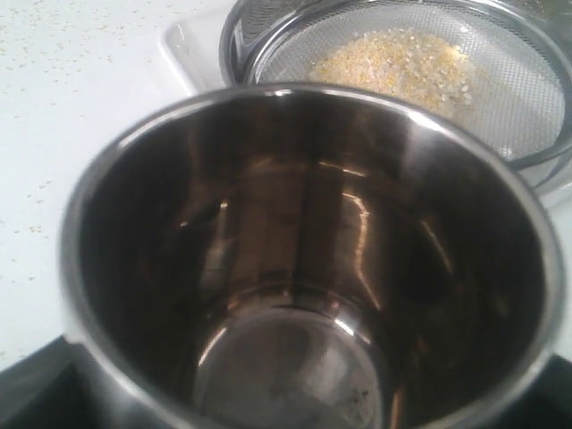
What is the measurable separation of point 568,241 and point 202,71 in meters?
0.241

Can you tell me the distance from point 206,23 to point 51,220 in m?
0.190

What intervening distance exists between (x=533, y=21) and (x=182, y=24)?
0.813 feet

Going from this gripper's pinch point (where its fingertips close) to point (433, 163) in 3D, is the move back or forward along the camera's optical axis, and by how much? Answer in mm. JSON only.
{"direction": "back", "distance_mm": 21}

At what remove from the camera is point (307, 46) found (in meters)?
0.301

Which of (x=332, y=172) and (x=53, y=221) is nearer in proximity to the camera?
(x=332, y=172)

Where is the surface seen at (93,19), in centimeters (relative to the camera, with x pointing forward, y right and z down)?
(35.8, -15.4, -14.1)

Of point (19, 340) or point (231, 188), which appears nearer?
point (231, 188)

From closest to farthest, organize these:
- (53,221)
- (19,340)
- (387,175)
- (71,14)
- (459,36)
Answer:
1. (387,175)
2. (19,340)
3. (53,221)
4. (459,36)
5. (71,14)

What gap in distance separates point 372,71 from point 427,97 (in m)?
0.036

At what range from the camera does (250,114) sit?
0.339 feet

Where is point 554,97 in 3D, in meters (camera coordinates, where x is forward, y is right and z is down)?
(0.266, 0.162, -0.058)

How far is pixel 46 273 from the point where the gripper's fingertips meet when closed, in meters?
0.158

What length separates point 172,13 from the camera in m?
0.359

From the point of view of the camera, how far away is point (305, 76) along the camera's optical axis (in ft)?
0.935

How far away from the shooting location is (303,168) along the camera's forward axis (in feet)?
0.381

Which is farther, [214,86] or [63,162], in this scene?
[214,86]

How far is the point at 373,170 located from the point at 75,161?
0.712 ft

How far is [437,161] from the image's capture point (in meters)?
0.098

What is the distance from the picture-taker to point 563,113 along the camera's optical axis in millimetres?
261

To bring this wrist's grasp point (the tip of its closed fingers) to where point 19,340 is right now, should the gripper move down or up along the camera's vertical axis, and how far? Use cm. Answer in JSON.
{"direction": "down", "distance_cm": 3.4}

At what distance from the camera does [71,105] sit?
29.7 centimetres

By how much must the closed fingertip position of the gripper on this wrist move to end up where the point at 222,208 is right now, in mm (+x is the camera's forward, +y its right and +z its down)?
(0, -19, -28)

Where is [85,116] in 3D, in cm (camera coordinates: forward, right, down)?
(29.1, -13.1, -5.1)

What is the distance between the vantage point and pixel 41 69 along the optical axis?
321mm

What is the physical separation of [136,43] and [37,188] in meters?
0.141

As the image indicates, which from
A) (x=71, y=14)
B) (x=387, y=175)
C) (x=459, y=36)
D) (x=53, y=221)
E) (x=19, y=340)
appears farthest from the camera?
(x=71, y=14)
